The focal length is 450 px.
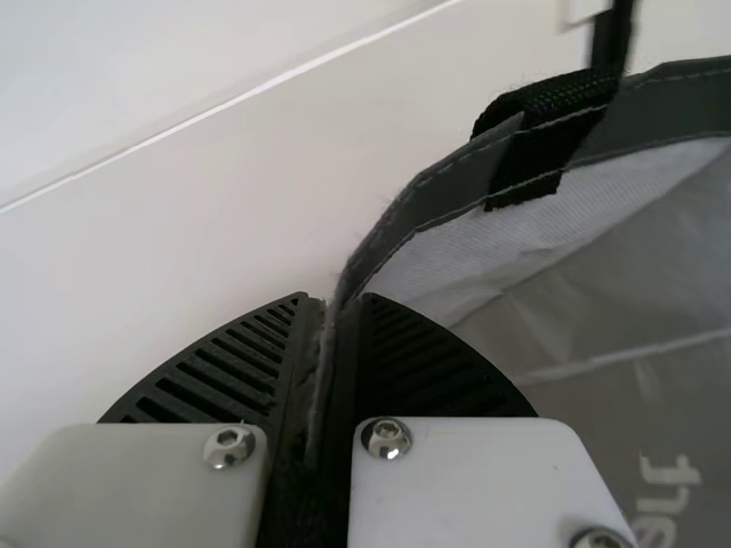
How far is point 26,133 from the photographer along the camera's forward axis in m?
0.27

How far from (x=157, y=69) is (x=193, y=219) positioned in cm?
11.6

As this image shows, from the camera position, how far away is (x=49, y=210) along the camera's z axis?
31.0 centimetres

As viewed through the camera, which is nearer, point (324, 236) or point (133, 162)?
point (133, 162)

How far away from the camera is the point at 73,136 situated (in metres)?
0.28

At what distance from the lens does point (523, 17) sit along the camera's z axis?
32.8 cm

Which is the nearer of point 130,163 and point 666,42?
point 130,163

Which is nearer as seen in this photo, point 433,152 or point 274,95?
point 274,95

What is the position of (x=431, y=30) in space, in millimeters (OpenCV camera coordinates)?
(46, -166, 311)

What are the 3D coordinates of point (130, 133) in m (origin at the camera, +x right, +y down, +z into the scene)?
(-0.156, -0.089, 0.293)

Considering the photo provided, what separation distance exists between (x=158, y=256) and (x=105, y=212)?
54mm

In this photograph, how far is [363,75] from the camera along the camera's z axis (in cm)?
31.7

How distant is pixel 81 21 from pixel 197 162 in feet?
0.34

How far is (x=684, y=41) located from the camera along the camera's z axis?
39.3 cm

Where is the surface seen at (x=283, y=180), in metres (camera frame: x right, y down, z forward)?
(-0.065, -0.068, 0.355)

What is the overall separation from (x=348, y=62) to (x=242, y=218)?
0.485ft

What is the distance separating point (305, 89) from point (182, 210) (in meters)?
0.13

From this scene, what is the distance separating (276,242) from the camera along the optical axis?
0.39m

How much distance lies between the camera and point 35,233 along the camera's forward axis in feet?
1.05

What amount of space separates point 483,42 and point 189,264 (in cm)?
29.4

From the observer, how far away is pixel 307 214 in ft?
1.26
